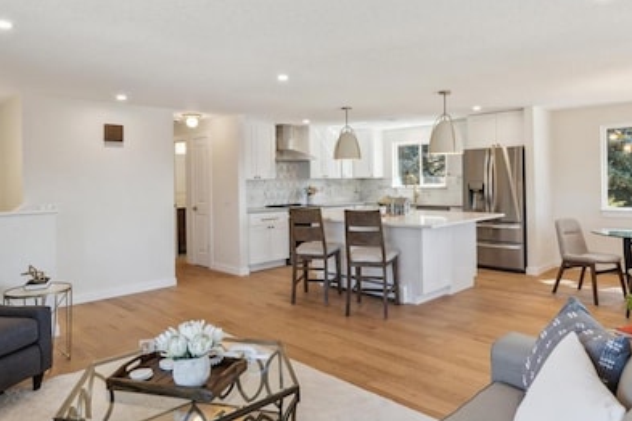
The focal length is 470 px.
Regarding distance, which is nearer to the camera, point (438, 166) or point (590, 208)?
point (590, 208)

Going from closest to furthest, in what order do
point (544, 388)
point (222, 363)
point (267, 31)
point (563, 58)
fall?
1. point (544, 388)
2. point (222, 363)
3. point (267, 31)
4. point (563, 58)

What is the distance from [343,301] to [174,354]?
3.41 metres

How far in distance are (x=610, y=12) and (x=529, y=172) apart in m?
4.09

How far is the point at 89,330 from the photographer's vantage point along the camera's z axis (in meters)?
4.47

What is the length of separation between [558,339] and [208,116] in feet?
20.4

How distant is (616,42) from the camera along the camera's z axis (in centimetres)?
324

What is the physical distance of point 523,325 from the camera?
433 cm

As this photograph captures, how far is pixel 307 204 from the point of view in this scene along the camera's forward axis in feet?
27.3

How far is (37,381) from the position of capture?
126 inches

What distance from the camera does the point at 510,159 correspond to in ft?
21.6

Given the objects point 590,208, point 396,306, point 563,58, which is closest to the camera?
point 563,58

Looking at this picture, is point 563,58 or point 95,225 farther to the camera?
point 95,225

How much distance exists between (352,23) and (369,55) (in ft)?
2.47

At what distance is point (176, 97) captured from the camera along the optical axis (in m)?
5.20

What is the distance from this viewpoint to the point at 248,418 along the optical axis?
208cm

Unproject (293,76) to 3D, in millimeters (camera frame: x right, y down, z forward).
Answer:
(-200, -1224, 4210)

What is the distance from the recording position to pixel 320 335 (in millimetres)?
4193

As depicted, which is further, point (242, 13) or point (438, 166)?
point (438, 166)

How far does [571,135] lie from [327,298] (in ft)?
14.3

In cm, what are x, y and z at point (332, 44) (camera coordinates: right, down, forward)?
(12, -117, 322)

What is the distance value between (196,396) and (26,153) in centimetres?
411

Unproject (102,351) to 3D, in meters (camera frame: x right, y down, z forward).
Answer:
(-1.72, 1.13, 3.91)
